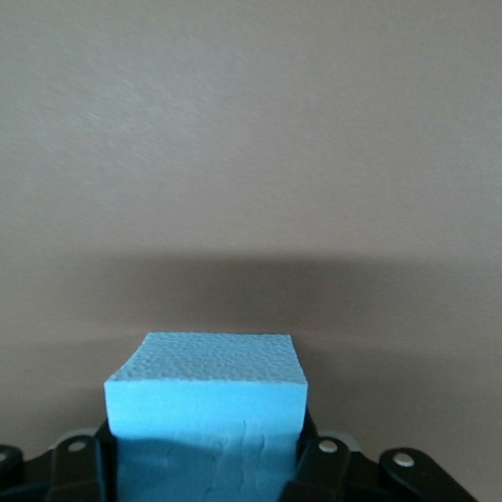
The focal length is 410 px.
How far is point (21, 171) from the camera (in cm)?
15.0
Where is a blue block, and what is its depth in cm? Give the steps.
Pixel: (205, 407)
Opposite edges: (108, 417), (303, 417)
Apparent size = 303 - 108 = 195 px
Real size ≈ 5.7 cm
Distance from the camera = focal length · real size / apparent size = 410 · 5.7 / 195 = 12.0 cm
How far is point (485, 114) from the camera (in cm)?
16.2
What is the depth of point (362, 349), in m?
0.174
